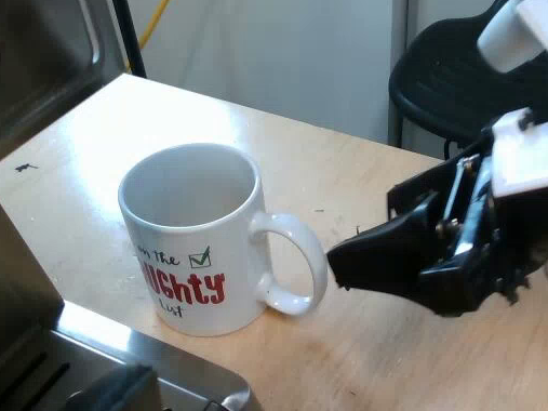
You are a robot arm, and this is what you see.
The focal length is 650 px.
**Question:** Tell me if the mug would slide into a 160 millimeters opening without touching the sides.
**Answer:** Yep

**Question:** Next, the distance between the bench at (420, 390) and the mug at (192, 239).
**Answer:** Roughly 158 millimeters

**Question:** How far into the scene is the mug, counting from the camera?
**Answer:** Roughly 351 millimeters

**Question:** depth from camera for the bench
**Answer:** Roughly 385 millimeters

